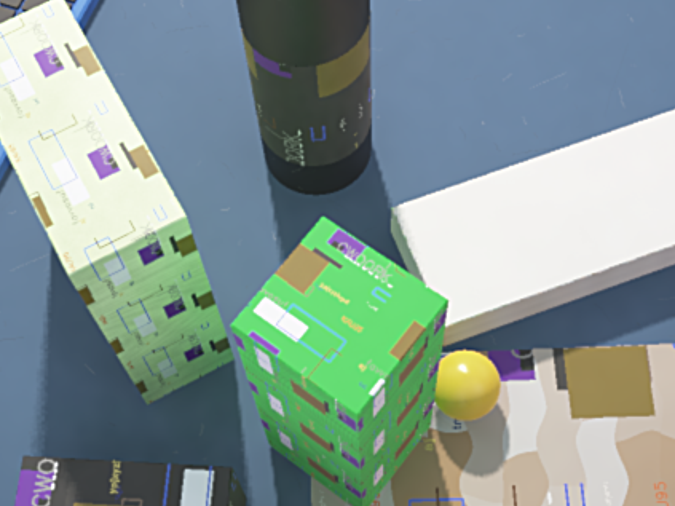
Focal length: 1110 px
Operator: Checking: how far is the surface at column 339, row 380 from my camera right now, in centimeters?
Robot: It's about 49.7 centimeters away.
Operator: Range to the surface at column 211, row 254, in centimeters?
Robot: Close to 75.1 centimeters.
Operator: Please tell me the depth of the box at column 565, row 224 as seen from the camera. Report lengths in centimeters.
Robot: Roughly 71.3 centimeters.
Operator: the surface at column 511, row 230 or the surface at column 83, row 110 nearer to camera
Robot: The surface at column 83, row 110 is in front.
Operator: Estimate the real-world distance between the surface at column 339, row 380 and the box at column 565, row 224. Report lengths in centimeters.
Robot: Roughly 27.0 centimeters.
